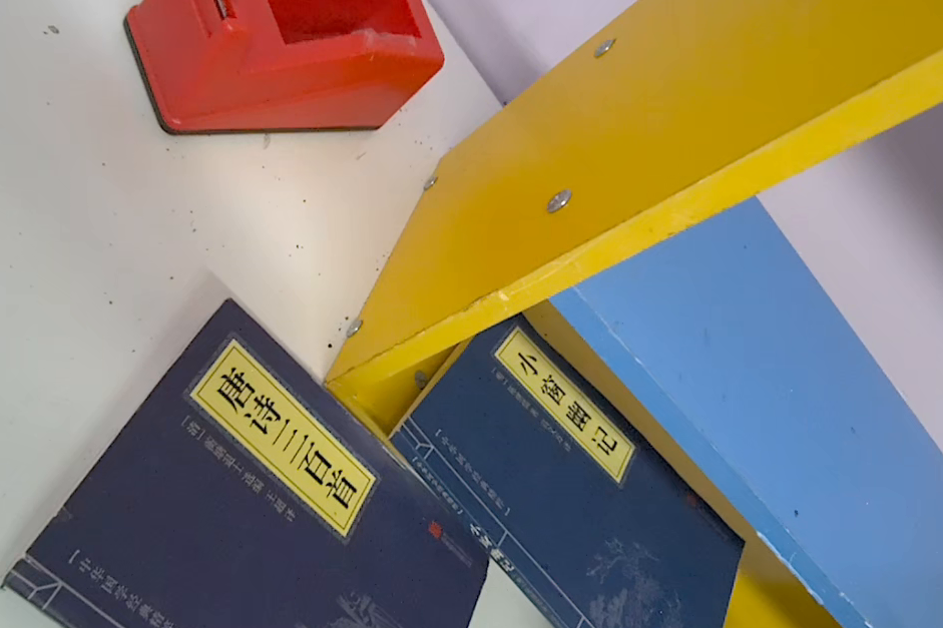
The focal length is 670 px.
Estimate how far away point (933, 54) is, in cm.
16.1
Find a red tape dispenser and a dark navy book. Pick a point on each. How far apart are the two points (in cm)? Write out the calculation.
Red tape dispenser: pixel (267, 31), depth ≈ 31.9 cm
Dark navy book: pixel (247, 557), depth ≈ 28.3 cm
Difference across the image ≈ 22.1 cm
Depth difference = 31.9 - 28.3 = 3.6 cm
Straight-line distance = √(difference across the image² + depth difference²) = √(22.1² + 3.6²) = 22.4 cm
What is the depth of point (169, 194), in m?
0.327
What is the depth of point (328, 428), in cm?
32.7
